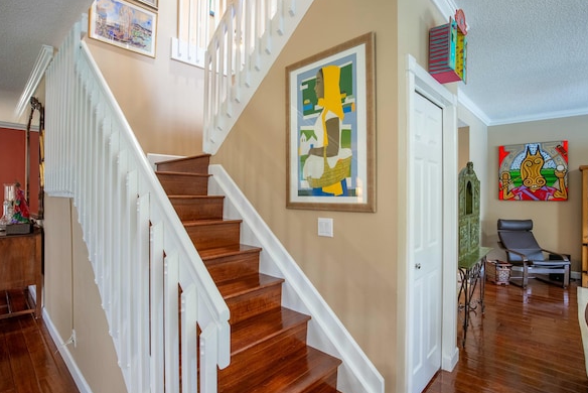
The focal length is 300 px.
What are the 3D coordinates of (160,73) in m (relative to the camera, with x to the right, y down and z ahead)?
(-1.49, -1.38, 3.40)

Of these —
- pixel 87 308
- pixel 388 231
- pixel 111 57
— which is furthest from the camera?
pixel 111 57

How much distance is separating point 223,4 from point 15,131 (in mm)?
3541

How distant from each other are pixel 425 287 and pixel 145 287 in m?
1.74

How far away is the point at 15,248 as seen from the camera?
316 cm

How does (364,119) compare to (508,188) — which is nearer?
(364,119)

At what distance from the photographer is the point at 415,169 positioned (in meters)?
1.90

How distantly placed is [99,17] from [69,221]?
205 cm

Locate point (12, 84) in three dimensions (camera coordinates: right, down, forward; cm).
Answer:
(-282, -113, 306)

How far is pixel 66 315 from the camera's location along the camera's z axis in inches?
98.9

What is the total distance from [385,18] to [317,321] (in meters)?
1.87

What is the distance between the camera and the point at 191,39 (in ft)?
11.9

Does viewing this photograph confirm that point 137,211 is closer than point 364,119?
Yes

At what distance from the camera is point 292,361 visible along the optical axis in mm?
1816

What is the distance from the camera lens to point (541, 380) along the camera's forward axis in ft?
7.31

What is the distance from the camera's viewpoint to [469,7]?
235 cm

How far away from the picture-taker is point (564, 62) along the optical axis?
3295mm

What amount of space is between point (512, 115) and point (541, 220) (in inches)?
75.4

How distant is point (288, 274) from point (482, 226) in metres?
4.97

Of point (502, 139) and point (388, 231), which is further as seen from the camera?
point (502, 139)

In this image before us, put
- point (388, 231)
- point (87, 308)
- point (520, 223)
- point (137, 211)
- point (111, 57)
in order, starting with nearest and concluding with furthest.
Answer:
1. point (137, 211)
2. point (388, 231)
3. point (87, 308)
4. point (111, 57)
5. point (520, 223)

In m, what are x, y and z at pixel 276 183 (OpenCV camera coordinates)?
(-0.13, -0.09, 2.27)

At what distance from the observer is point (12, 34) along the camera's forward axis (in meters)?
2.13
